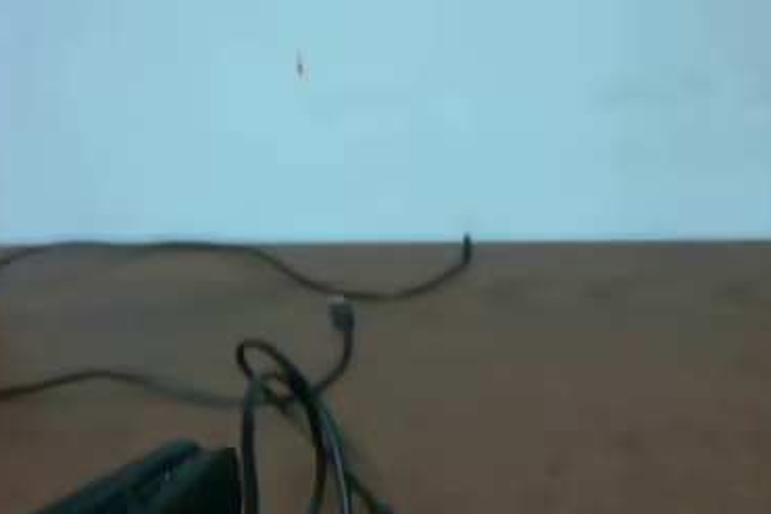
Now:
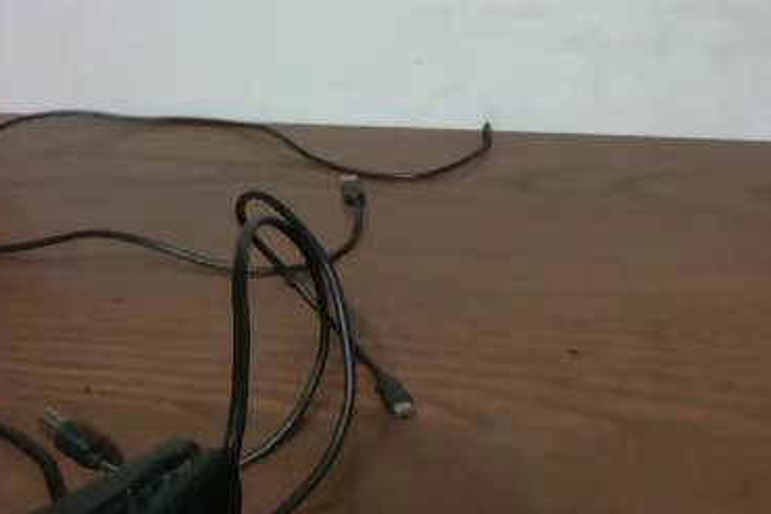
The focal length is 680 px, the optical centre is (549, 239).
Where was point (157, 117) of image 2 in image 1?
[151, 243]
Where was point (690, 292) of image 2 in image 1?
[664, 400]
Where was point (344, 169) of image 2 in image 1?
[332, 290]
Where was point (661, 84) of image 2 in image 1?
[629, 192]
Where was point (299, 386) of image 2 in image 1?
out of view
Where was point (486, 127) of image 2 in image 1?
[466, 240]
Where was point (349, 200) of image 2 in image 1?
[338, 323]
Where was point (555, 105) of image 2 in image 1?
[531, 215]
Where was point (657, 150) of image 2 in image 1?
[629, 254]
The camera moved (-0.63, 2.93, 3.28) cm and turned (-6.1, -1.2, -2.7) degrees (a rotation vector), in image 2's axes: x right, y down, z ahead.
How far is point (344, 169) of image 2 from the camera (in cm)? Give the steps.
Same point in image 1: (332, 290)
Lens distortion: small
Corrected for the turn = (332, 290) rotated by (6.1, 1.2, 2.7) degrees = (347, 208)
Shift in y = 208 - 169 = 39 px
Pixels from centre = 208 - 239 = -31 px
Depth = (focal length * move down - pixels from centre * move ahead) / shift = (680 * 2.93 - (-31) * 3.28) / 39 = (1992.4 - (-101.68)) / 39 = 2094.08 / 39 = 53.7 cm
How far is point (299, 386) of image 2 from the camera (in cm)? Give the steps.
Same point in image 1: out of view, so can't triangulate
Depth by eye: about 34.0 cm
